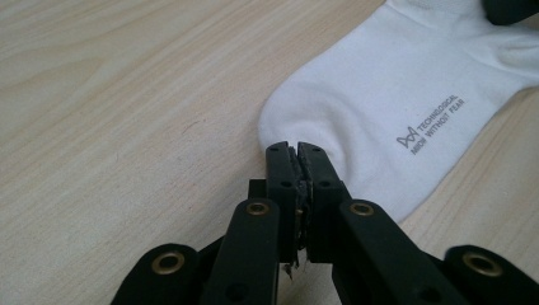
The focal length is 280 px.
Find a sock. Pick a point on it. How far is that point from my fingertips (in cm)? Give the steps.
Where the fingertips would meet: at (294, 157), depth ≈ 11.2 cm
Sock: at (392, 101), depth ≈ 13.3 cm
Ahead = object depth - fingertip depth = 13.3 - 11.2 = 2.1 cm
Right of the fingertips ≈ 4.9 cm
Down from the fingertips ≈ -2.7 cm
Straight-line distance = sqrt(ahead^2 + right^2 + down^2) = sqrt(2.1^2 + 4.9^2 + (-2.7)^2) = 6.0 cm
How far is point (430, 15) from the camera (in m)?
0.153
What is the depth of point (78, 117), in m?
0.121
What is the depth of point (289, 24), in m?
0.153
